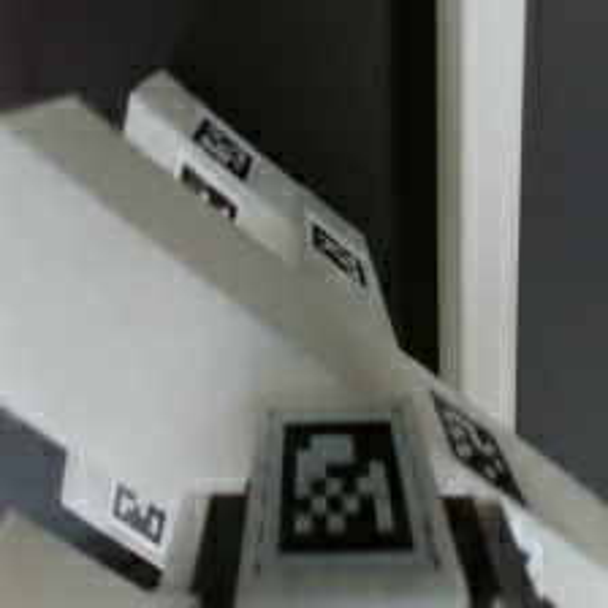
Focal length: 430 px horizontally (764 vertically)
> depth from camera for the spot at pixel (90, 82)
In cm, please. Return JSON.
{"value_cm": 17.0}
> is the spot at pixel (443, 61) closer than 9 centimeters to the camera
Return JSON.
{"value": false}
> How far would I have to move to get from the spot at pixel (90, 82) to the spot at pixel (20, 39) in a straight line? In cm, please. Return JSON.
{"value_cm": 2.8}
